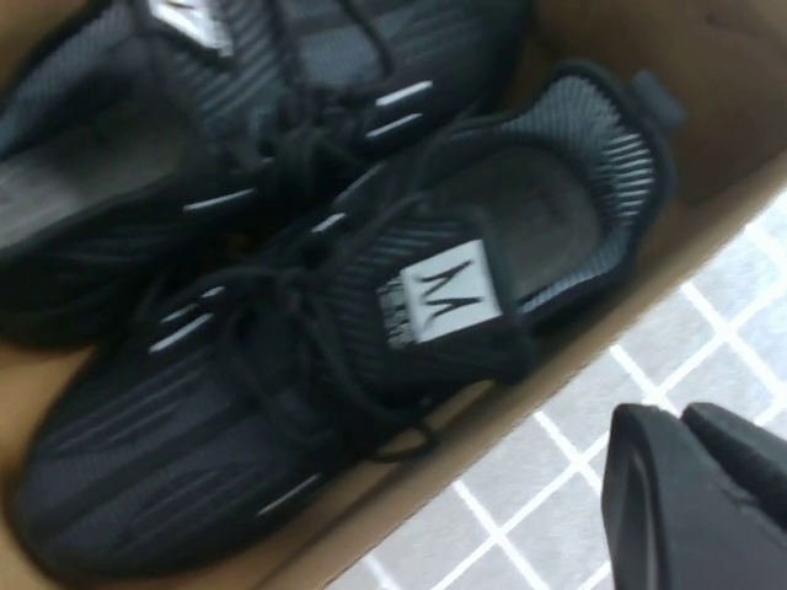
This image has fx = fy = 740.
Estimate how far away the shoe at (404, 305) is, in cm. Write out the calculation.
True size: about 25.6 cm
Edge pixels: (23, 543), (665, 144)
Size in pixels = sqrt((665 - 23)^2 + (543 - 144)^2) = 756 px
Depth = focal length * true size / size in pixels = 740 * 25.6 / 756 = 25.1 cm
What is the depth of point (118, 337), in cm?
29.5
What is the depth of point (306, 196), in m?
0.283
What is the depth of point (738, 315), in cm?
35.5
